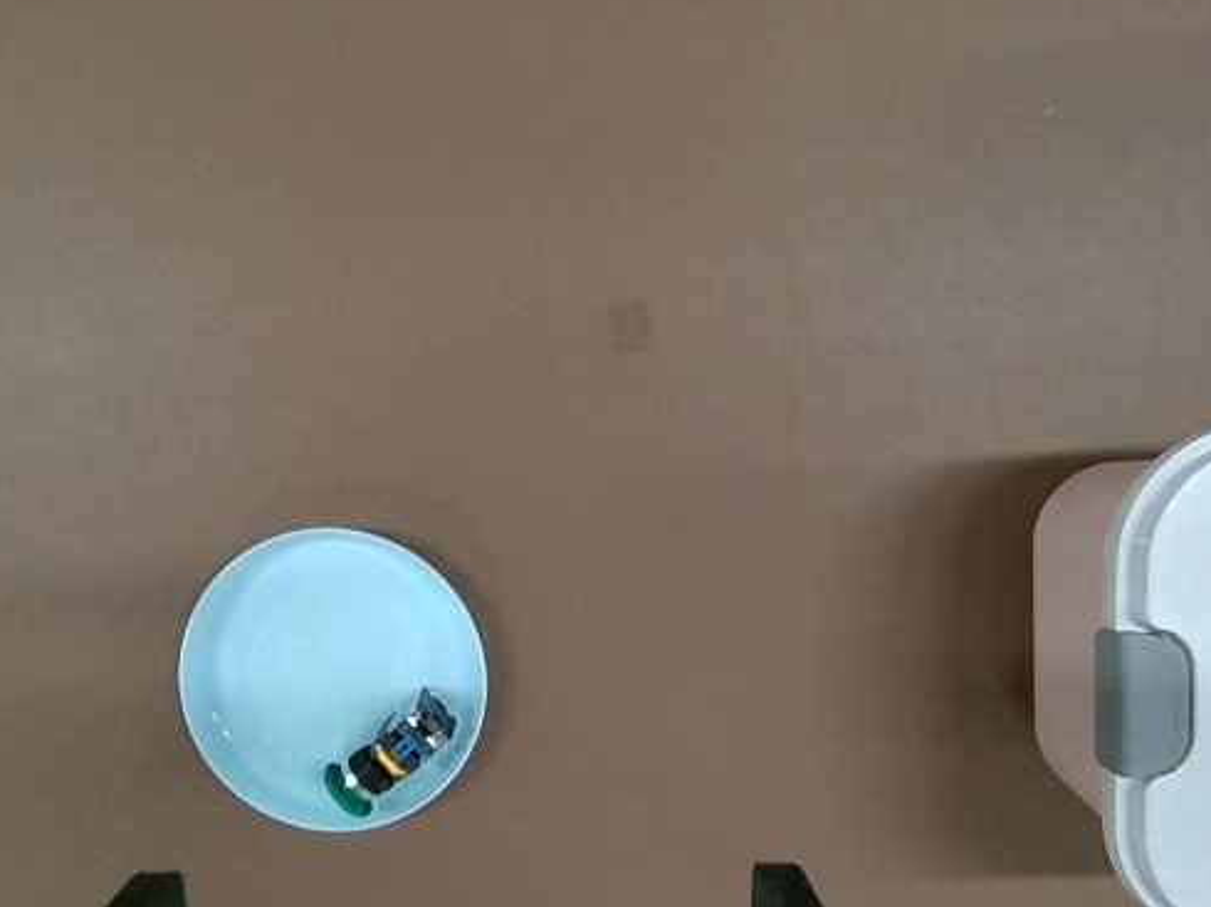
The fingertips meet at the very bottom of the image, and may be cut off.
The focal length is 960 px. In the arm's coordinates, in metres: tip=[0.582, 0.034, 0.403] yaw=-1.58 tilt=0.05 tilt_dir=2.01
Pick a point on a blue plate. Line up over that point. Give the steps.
Blue plate: pixel (322, 626)
Where the gripper would land: (553, 552)
Gap right in the image: about -0.140 m
Gap up in the image: about -0.042 m
Image right, in the arm's axes = (cos(yaw), sin(yaw)) = (cos(-1.58), sin(-1.58)) = (-0.009, -1.000)
Image up, in the arm's axes = (-sin(yaw), cos(yaw)) = (1.000, -0.009)
Move = gap right * image right + gap up * image up = -0.140 * (-0.009, -1.000) + (-0.042) * (1.000, -0.009) = (-0.041, 0.140) m
Target = tip + move = (0.582, 0.034) + (-0.041, 0.140) = (0.541, 0.174) m
Length of the move = sqrt((-0.041)^2 + 0.140^2) = 0.146 m
Lined up to begin with (within 0.02 m)? 0.146 >= 0.02, so no
